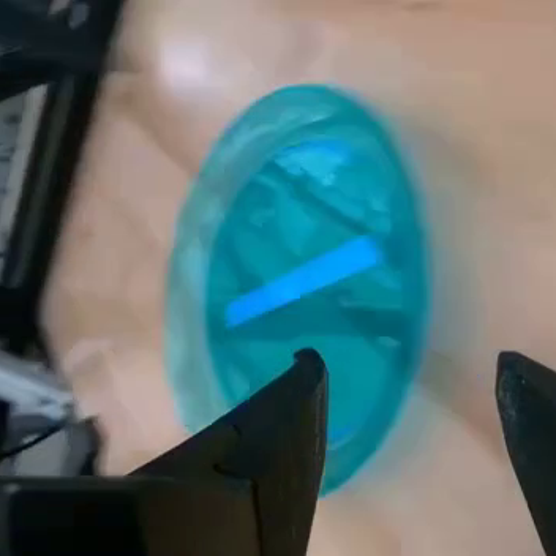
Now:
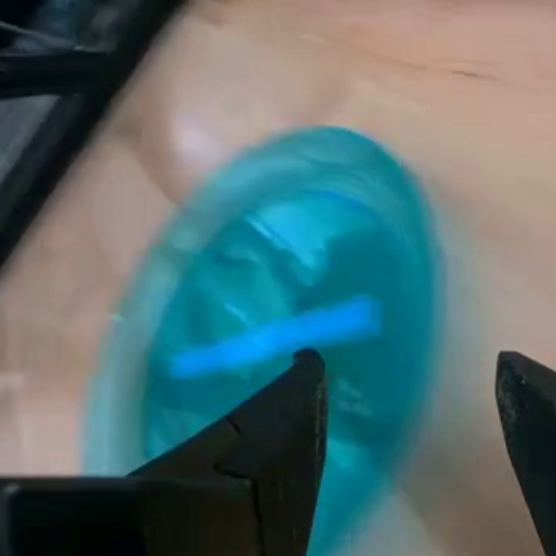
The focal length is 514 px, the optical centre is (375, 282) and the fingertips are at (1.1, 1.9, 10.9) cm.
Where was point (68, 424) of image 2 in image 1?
[158, 377]
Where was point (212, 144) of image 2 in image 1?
[206, 102]
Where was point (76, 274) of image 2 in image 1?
[122, 248]
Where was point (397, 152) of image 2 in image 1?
[369, 95]
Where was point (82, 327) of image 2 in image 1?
[142, 295]
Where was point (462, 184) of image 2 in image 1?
[430, 119]
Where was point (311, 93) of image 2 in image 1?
[283, 42]
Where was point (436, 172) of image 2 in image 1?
[407, 111]
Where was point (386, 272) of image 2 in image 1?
[380, 213]
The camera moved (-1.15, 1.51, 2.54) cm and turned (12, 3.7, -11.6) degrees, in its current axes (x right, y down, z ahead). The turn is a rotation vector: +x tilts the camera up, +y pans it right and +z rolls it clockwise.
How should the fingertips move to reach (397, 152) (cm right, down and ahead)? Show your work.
Same point in image 1: (369, 95)
Lens distortion: small
Corrected for the turn = (369, 95) rotated by (-12, -3.7, 11.6) degrees = (362, 208)
Shift in y = 208 - 152 = 56 px
Pixels from centre = 208 - 282 = -74 px
Depth = (focal length * move down - pixels from centre * move ahead) / shift = (514 * 1.51 - (-74) * 2.54) / 56 = (776.14 - (-187.96)) / 56 = 964.1 / 56 = 17.2 cm
Right of the camera = (x - centre x) * depth / focal length = (397 - 375) * 17.2 / 514 = 0.7 cm
Down from the camera = (y - centre y) * depth / focal length = (152 - 282) * 17.2 / 514 = -4.4 cm
Offset = (right, down, depth) - fingertips = (0.7, -4.4, 17.2) - (1.1, 1.9, 10.9) = (-0.4, -6.3, 6.3) cm
Between the fingers? no
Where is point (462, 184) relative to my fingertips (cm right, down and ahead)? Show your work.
Same point in image 1: (430, 119)
Lens distortion: small
Corrected for the turn = (430, 119) rotated by (-12, -3.7, 11.6) degrees = (415, 242)
Shift in y = 242 - 184 = 58 px
Pixels from centre = 242 - 282 = -40 px
Depth = (focal length * move down - pixels from centre * move ahead) / shift = (514 * 1.51 - (-40) * 2.54) / 58 = (776.14 - (-101.6)) / 58 = 877.74 / 58 = 15.1 cm
Right of the camera = (x - centre x) * depth / focal length = (462 - 375) * 15.1 / 514 = 2.6 cm
Down from the camera = (y - centre y) * depth / focal length = (184 - 282) * 15.1 / 514 = -2.9 cm
Offset = (right, down, depth) - fingertips = (2.6, -2.9, 15.1) - (1.1, 1.9, 10.9) = (1.5, -4.8, 4.2) cm
Between the fingers? no
